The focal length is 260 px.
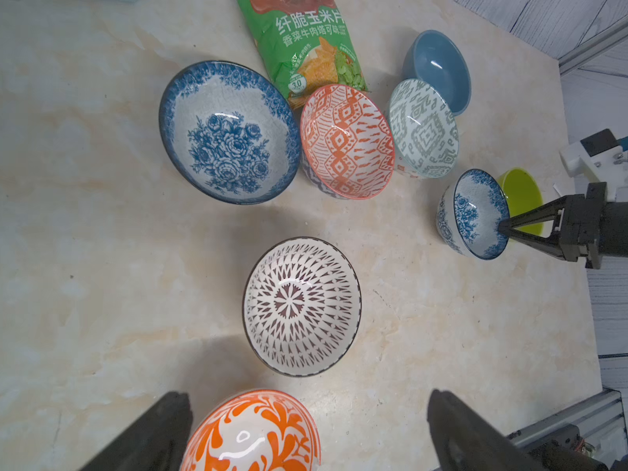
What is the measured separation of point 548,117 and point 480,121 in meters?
0.262

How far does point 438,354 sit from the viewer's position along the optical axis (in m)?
0.372

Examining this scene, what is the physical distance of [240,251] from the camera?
0.267m

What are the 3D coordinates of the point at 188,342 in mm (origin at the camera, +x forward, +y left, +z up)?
(232, 116, -92)

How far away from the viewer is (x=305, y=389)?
0.911ft

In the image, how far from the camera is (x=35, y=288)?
0.619ft

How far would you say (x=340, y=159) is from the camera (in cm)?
32.6

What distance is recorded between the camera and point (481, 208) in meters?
0.395

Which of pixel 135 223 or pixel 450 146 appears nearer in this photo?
pixel 135 223

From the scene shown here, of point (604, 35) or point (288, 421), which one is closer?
point (288, 421)

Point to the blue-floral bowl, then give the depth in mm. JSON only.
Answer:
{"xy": [472, 212], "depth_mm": 395}

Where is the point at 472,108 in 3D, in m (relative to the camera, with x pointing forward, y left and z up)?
(0.492, -0.278, 0.209)

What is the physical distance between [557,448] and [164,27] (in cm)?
75.5

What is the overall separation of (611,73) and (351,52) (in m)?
0.664

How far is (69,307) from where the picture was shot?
19.6 cm

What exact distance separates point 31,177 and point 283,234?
0.218m

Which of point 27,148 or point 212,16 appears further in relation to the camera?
point 212,16

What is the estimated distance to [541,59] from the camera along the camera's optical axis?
2.119 ft
